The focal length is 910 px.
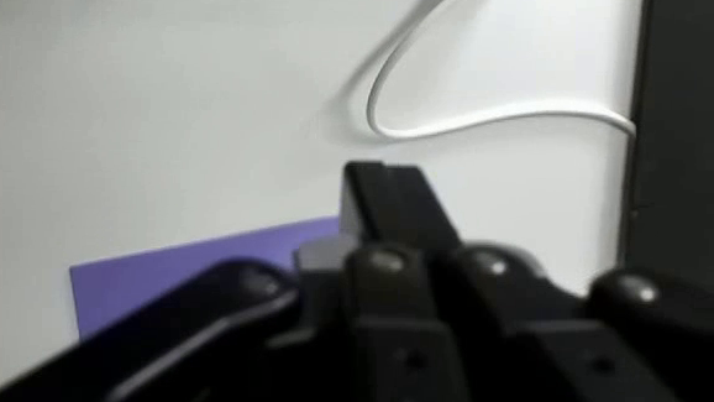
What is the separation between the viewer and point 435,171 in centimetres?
64.7

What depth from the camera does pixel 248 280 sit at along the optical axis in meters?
0.120

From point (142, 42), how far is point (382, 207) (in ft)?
1.360

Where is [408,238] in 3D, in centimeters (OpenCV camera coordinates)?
(0.7, 0.5, 14.2)

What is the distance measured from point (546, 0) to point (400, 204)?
508mm

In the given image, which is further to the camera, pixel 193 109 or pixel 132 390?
pixel 193 109

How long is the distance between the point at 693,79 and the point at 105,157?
426 mm

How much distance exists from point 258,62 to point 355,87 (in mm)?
69

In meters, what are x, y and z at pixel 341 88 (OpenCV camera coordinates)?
(-0.011, -0.074, 0.595)

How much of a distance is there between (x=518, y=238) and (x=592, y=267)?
0.076 m

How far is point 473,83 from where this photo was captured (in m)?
0.631

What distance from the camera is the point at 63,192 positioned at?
549 mm

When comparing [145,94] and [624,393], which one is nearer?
[624,393]

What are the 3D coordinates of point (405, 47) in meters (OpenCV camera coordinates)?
(0.028, -0.091, 0.541)

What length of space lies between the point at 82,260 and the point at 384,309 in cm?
48.8

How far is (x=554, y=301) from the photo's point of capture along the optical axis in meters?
0.127

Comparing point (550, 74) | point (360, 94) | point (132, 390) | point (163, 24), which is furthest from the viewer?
point (550, 74)

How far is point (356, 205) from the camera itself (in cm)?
15.5

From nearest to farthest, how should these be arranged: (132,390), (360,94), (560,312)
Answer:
(132,390) < (560,312) < (360,94)

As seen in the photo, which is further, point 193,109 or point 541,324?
point 193,109

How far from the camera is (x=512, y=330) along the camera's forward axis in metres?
0.114

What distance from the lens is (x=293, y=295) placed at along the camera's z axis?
0.128 m

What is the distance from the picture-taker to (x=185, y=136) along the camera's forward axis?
566 mm
